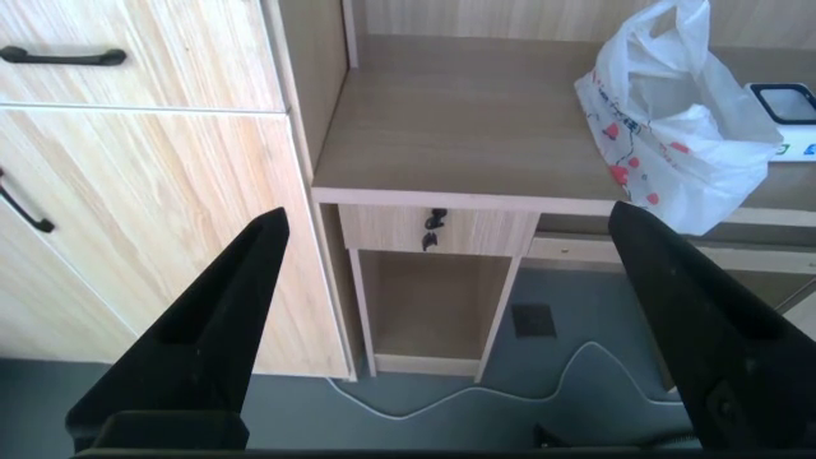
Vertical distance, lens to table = 40 cm
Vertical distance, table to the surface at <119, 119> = 10 cm
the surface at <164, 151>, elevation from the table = 5 cm
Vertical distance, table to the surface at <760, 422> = 32 cm
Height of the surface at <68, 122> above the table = 9 cm
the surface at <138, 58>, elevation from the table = 17 cm
